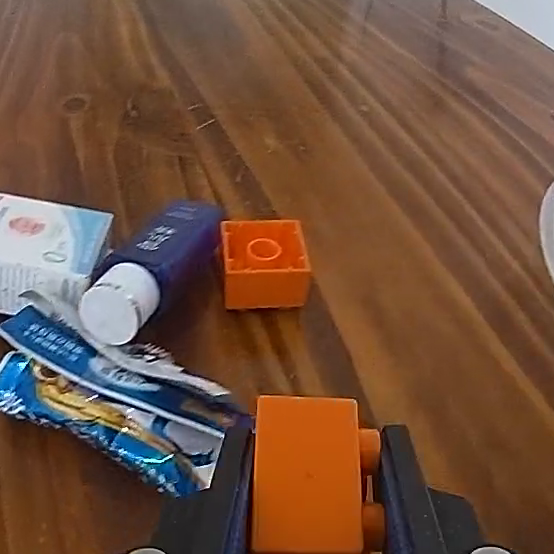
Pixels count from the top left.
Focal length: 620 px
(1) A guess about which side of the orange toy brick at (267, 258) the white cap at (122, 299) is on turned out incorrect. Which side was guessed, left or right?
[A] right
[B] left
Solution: A
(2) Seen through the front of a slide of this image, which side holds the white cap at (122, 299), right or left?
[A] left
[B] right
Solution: A
